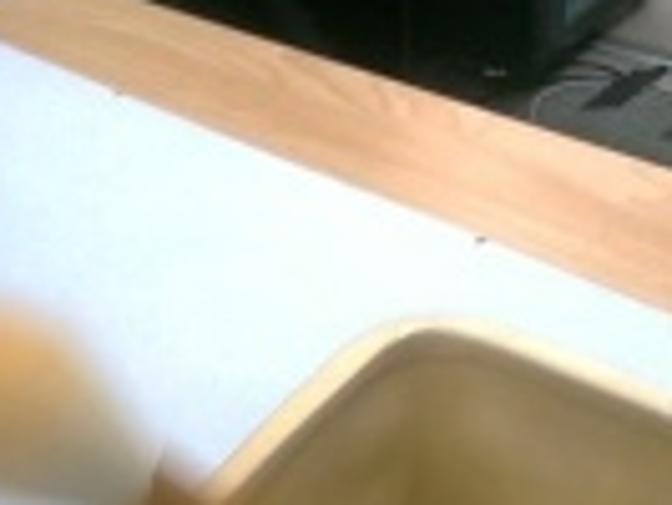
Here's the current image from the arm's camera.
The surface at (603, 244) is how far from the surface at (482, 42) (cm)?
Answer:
roughly 119.8 cm
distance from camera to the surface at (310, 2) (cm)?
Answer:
Maybe 156.4 cm.
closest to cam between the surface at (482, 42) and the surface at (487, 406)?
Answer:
The surface at (487, 406) is closest.
